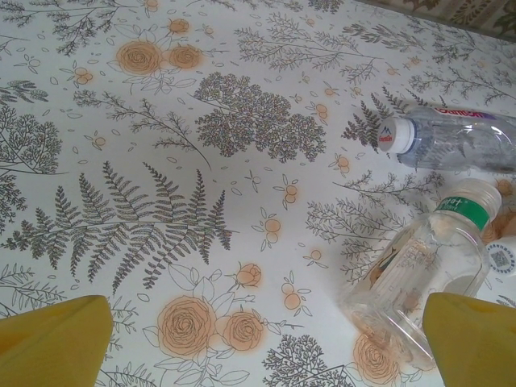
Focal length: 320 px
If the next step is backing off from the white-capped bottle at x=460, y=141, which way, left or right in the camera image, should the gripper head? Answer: Left
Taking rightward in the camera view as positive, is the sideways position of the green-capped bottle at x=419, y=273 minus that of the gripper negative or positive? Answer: Positive
